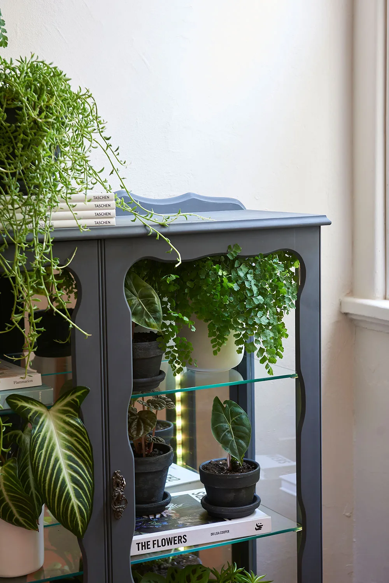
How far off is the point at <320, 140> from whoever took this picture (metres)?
2.215 metres

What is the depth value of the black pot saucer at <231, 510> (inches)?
71.7 inches

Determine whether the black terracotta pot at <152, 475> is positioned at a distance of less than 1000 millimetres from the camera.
no

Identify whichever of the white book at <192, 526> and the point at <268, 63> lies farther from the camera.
the point at <268, 63>

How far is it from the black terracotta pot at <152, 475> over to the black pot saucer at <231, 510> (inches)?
6.9 inches

